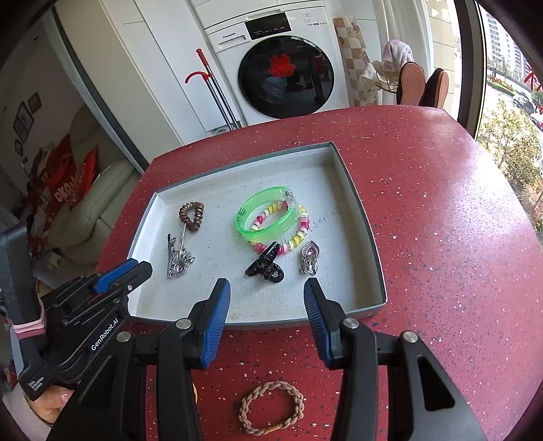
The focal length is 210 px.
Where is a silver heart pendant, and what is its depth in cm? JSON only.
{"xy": [310, 258], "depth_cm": 19.3}
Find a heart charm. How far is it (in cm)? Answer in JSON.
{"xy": [176, 258], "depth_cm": 25.2}
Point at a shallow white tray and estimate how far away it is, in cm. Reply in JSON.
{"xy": [371, 237], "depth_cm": 15.9}
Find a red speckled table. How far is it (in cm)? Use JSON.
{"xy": [442, 237], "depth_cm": 16.3}
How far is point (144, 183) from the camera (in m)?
0.444
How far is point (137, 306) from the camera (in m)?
0.233
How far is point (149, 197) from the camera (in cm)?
39.3
